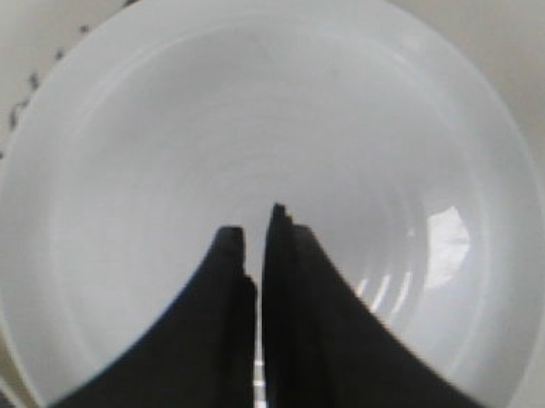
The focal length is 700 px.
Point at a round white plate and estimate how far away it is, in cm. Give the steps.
Location: (232, 95)
Endpoints: (2, 185), (541, 194)
Span in the image = sqrt((541 - 2)^2 + (194 - 185)^2) = 539 px
Physical span ≈ 17.8 cm
Distance from the camera = focal length * physical span / span in the image = 700 * 17.8 / 539 = 23.1 cm
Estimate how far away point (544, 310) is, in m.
0.22
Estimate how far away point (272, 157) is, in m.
0.25
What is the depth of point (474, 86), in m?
0.23
